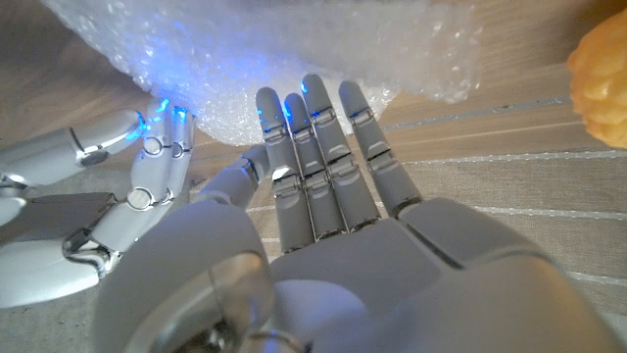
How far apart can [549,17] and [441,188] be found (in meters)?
0.448

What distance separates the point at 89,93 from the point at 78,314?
80.4 cm

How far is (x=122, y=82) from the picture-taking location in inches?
8.90

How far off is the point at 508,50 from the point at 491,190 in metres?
0.423

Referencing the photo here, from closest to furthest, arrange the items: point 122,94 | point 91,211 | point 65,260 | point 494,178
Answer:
point 65,260
point 91,211
point 122,94
point 494,178

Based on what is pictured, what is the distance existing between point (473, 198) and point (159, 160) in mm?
610

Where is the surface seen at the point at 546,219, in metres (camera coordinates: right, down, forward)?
(0.488, 0.069, 0.448)

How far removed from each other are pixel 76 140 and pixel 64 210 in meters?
0.083

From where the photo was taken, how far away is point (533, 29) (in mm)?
156

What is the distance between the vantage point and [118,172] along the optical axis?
2.612 ft

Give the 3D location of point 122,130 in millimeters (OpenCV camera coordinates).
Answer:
(-105, -27, 123)

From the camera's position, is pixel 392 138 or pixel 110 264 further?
pixel 392 138

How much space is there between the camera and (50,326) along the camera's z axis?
0.640 m

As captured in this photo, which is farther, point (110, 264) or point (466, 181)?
point (466, 181)

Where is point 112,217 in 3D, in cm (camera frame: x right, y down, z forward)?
(-12.5, 2.0, 13.8)

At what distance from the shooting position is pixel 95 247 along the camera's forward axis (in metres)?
0.138

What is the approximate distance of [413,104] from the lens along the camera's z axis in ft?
0.869

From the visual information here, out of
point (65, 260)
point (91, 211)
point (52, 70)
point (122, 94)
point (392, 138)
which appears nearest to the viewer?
point (65, 260)

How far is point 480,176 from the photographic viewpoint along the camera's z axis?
1.657ft

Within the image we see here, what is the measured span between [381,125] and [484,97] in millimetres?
123

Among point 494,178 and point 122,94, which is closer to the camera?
point 122,94

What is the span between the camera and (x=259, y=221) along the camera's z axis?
32.45 inches

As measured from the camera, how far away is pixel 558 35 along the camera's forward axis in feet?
0.524
